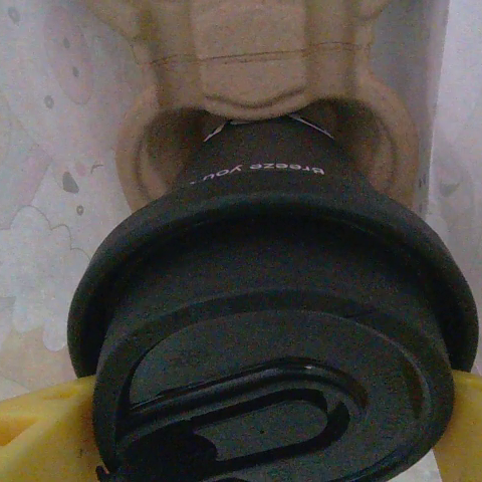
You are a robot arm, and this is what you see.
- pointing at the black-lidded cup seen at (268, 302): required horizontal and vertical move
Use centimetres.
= left 0.1, up 3.7
